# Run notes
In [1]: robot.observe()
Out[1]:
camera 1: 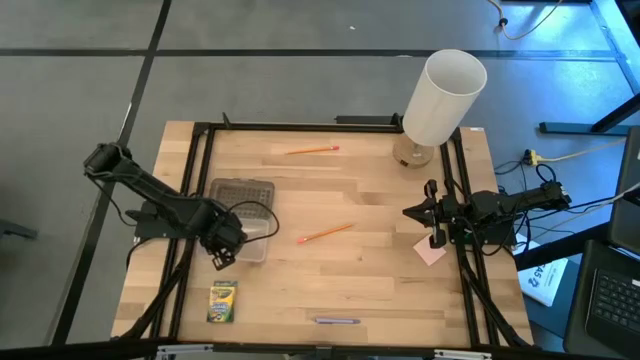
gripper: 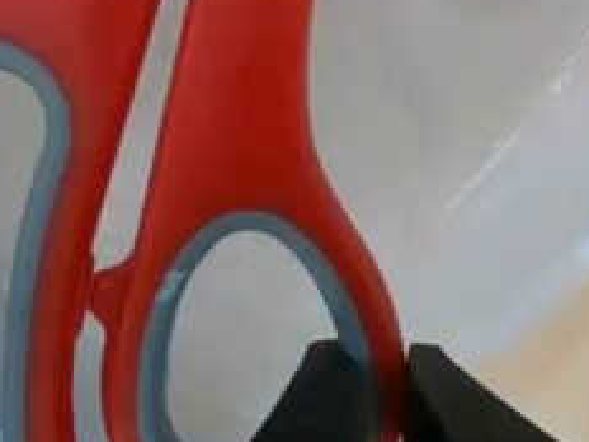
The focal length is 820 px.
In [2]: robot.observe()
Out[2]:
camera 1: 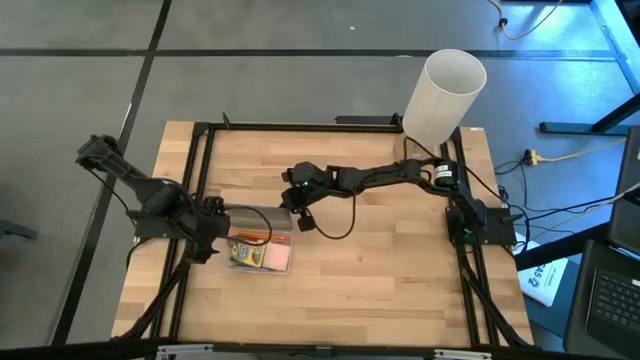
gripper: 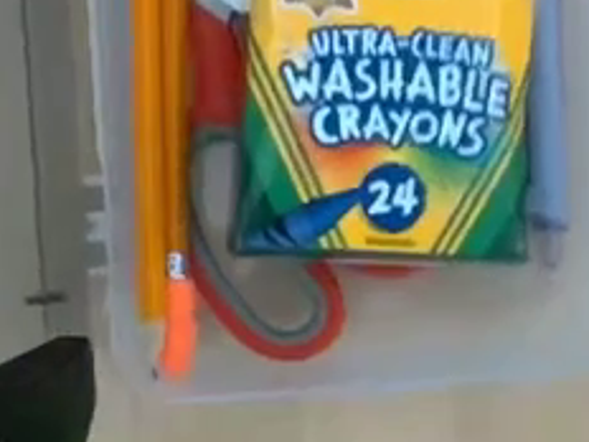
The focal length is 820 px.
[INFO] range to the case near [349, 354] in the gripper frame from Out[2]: 23.7 cm
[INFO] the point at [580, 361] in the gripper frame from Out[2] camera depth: 23.8 cm
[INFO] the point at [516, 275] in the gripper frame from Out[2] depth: 23.7 cm
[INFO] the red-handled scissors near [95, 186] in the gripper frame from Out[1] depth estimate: 9.5 cm
